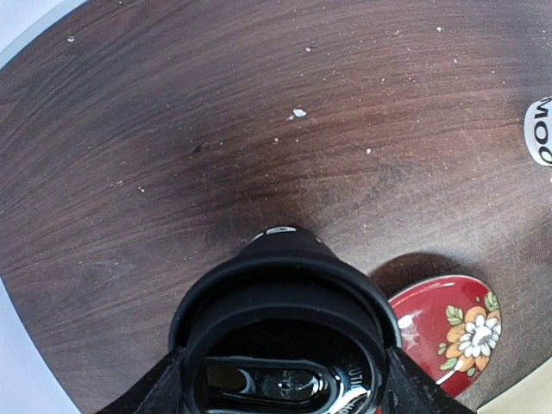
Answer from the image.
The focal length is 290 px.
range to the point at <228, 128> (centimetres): 19.2
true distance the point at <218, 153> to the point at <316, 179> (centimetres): 7.0
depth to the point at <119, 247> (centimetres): 20.7
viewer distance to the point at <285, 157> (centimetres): 19.6
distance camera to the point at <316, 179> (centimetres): 19.9
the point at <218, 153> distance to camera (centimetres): 19.5
